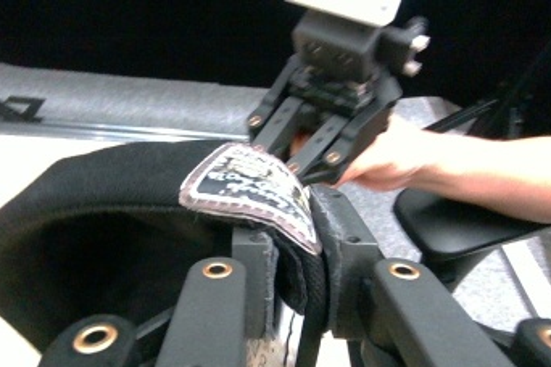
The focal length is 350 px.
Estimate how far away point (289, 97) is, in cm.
21.3
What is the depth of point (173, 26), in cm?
126.2
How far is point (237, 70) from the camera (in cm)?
141.1
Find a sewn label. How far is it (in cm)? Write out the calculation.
Location: (242, 185)
Opposite edges: (195, 168), (310, 210)
Apparent span = √((310 − 195)² + (210 − 168)²) = 122 px
Actual span ≈ 3.2 cm
Depth = focal length × actual span ÷ apparent span = 350 × 3.2 ÷ 122 = 9.2 cm
